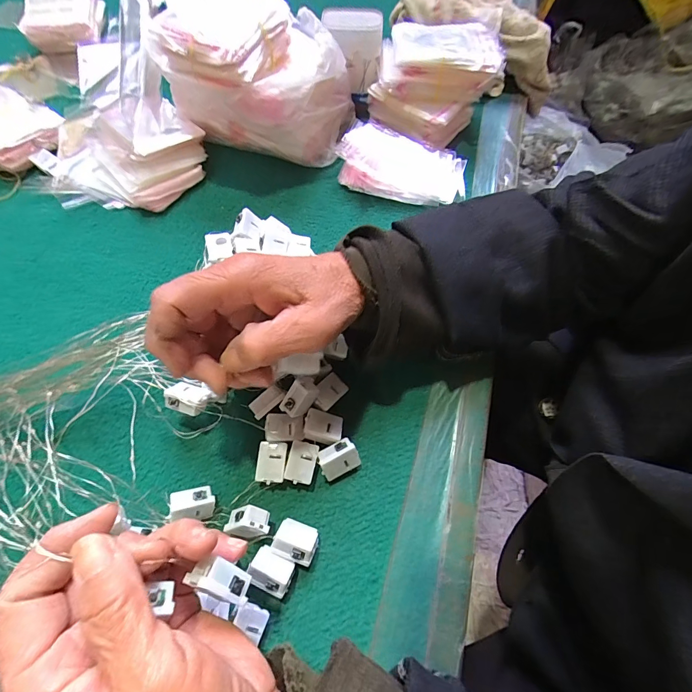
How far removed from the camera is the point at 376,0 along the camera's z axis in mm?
599

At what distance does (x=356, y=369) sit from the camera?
0.982 ft

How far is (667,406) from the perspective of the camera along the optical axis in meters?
0.191

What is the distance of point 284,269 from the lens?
0.199 metres

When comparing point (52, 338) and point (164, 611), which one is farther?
point (52, 338)

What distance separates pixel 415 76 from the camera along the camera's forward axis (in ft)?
1.270

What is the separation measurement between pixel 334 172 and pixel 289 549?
364 mm

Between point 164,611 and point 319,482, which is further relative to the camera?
point 319,482

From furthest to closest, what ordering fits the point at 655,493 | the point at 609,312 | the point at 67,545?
1. the point at 609,312
2. the point at 655,493
3. the point at 67,545

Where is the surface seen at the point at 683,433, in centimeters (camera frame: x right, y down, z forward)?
(17.0, 4.4, 18.5)

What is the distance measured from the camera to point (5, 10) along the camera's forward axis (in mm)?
519

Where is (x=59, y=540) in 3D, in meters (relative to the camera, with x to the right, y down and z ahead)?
(-0.120, 0.081, 0.153)

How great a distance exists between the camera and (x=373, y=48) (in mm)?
394

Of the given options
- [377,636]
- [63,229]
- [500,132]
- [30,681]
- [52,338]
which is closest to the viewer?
[30,681]

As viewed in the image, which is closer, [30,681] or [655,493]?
[30,681]

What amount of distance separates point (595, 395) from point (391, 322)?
0.157 m

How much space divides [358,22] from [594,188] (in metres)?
0.313

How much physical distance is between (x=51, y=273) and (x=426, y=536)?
386mm

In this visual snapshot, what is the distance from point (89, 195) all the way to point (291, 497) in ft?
1.179

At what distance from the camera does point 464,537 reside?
0.814 feet

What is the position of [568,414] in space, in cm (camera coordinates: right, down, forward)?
(17.7, 5.4, 29.0)

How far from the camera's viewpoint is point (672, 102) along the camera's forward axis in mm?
1100

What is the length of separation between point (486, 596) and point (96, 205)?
886mm
